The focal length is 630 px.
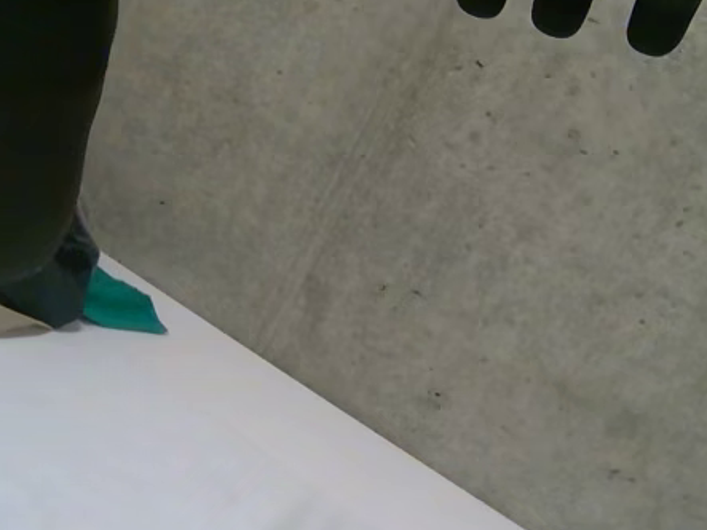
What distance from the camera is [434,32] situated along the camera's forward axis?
690mm

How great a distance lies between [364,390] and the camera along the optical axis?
0.752 meters

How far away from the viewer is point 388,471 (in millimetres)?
673

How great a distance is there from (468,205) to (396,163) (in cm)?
9.5

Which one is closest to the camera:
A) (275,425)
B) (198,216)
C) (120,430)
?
(120,430)

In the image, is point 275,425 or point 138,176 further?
point 138,176

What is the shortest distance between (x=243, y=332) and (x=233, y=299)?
4.3cm

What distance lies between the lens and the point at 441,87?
69.4cm

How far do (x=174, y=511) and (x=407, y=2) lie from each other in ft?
1.845

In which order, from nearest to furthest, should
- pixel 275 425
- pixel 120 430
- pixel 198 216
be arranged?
pixel 120 430
pixel 275 425
pixel 198 216

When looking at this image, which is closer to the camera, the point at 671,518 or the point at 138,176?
the point at 671,518

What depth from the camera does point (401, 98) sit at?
27.89 inches

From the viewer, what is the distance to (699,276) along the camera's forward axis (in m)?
0.629

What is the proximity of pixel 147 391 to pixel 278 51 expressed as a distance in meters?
0.419

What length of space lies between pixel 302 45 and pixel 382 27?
0.327 ft

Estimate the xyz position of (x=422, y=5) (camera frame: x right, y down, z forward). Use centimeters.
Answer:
(7.8, -29.4, 69.2)

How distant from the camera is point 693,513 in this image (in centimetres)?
65.1

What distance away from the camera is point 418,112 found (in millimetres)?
704

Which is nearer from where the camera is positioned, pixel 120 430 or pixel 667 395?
pixel 120 430

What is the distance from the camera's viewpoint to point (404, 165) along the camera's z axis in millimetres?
714

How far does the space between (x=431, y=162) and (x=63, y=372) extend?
1.395ft

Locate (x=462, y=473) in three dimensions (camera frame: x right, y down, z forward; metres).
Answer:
(0.123, 0.235, 0.723)

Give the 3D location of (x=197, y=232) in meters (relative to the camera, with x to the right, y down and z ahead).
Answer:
(-0.198, -0.042, 0.805)
